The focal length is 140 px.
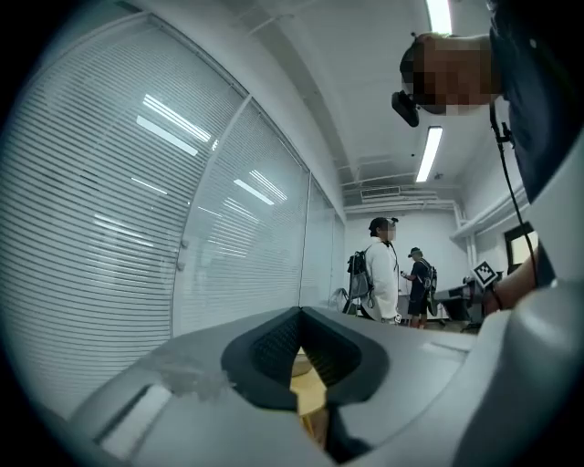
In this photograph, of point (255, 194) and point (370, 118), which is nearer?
point (255, 194)

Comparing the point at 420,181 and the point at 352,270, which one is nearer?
the point at 352,270

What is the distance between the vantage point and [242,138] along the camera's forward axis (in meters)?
0.787

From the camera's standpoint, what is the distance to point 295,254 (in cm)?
130.7

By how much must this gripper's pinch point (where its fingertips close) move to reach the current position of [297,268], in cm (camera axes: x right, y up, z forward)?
(-0.8, -25.5, 121.2)

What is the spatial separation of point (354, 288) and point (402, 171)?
307.4 centimetres

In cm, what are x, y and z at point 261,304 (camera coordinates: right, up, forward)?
(-24.9, -47.1, 89.2)

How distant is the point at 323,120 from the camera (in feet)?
6.258

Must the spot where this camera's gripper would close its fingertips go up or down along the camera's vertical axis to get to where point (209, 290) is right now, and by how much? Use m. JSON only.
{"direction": "down", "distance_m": 0.213}

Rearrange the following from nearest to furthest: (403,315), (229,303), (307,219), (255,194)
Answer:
(229,303), (255,194), (307,219), (403,315)

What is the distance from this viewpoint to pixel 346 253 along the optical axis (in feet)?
11.242

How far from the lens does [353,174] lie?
291.9cm

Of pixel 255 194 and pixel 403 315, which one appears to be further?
pixel 403 315

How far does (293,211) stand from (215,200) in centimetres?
77.5

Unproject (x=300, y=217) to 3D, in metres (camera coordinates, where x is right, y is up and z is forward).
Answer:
(0.038, 0.207, 1.439)

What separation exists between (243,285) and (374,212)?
3.808 m

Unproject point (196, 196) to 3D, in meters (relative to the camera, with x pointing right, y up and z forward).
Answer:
(-0.477, 0.193, 0.556)

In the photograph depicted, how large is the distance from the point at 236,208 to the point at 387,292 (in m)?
1.206

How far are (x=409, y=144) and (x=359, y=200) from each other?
1.788 m

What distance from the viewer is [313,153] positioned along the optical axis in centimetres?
180.0

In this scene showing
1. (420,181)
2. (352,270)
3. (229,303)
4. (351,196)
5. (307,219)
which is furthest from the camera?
(351,196)

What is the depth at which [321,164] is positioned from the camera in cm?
209.0

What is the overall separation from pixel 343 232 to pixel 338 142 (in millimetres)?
2000

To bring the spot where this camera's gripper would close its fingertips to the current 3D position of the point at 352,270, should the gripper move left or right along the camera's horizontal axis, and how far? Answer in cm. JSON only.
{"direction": "right", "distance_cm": 49.8}

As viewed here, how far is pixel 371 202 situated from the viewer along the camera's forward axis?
3.038m

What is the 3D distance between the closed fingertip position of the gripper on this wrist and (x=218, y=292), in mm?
712

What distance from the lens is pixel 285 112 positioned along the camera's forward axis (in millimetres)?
1195
